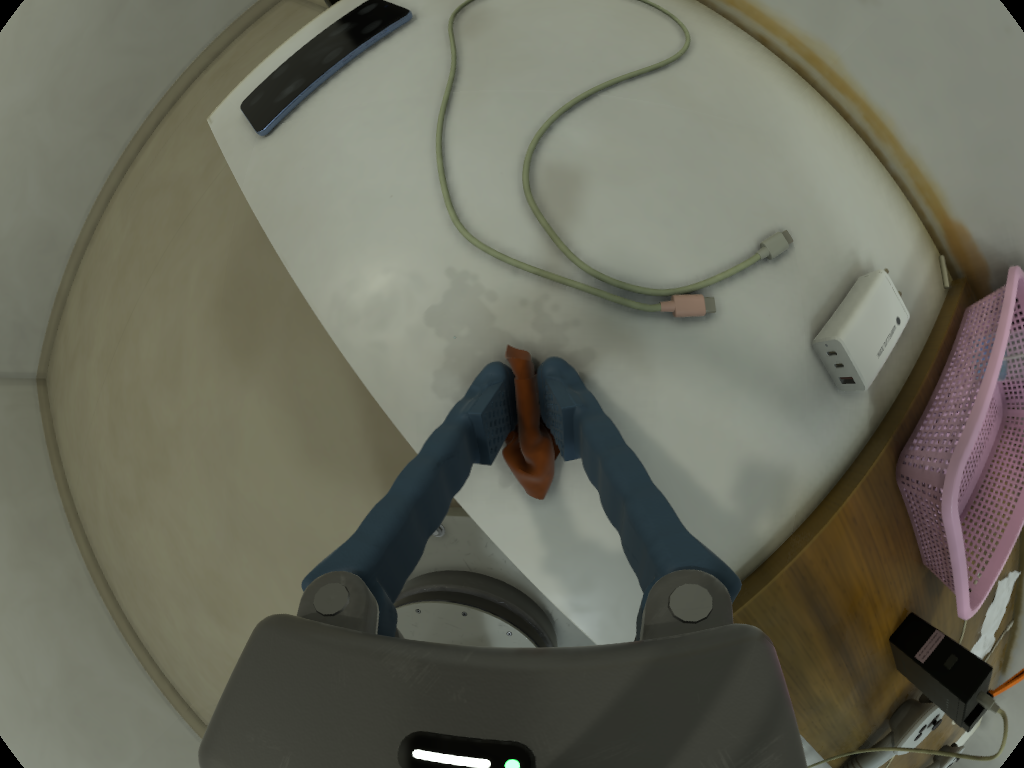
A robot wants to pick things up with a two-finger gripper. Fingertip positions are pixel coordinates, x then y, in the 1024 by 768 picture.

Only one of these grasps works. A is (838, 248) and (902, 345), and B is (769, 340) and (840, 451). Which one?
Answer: A

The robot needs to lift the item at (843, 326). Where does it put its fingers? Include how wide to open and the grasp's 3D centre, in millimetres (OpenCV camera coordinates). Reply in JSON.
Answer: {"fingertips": [[821, 279], [881, 378]], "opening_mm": 77, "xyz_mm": [204, -32, 155]}

